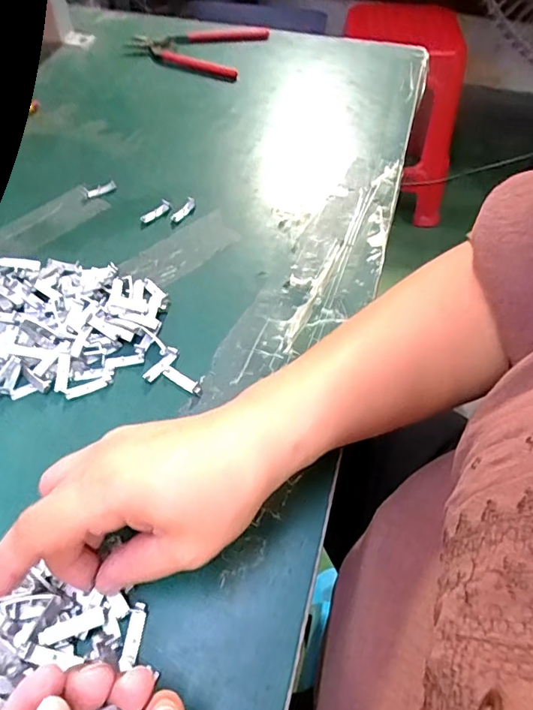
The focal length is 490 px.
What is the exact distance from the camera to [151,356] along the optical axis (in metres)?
0.33

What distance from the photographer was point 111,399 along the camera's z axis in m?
0.31

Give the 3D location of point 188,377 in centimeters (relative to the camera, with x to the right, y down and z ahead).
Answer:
(-5.1, 1.5, 32.0)

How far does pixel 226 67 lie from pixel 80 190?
23.4 centimetres

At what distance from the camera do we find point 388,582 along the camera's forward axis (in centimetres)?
26.7

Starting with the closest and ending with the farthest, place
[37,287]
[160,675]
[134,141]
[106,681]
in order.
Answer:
1. [106,681]
2. [160,675]
3. [37,287]
4. [134,141]

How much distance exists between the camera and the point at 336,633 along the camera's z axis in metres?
0.29

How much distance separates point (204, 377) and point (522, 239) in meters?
0.20

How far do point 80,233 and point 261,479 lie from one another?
283 millimetres

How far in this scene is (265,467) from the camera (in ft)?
0.72

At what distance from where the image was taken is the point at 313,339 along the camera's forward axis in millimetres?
339

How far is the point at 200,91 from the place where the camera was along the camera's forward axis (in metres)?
0.52

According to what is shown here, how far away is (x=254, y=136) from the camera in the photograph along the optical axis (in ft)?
1.55

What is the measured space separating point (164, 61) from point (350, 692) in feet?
2.03

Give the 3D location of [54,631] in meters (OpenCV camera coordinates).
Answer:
(-0.100, 0.130, 0.229)

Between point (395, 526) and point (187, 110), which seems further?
point (187, 110)

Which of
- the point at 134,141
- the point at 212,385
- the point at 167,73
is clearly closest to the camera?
the point at 212,385

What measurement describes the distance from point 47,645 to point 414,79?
23.37 inches

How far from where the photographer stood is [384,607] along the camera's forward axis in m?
0.26

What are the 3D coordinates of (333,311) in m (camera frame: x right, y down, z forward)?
(0.049, -0.032, 0.354)

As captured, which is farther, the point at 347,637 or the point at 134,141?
the point at 134,141

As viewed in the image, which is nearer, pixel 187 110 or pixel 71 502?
pixel 71 502

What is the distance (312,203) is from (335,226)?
3.2 cm
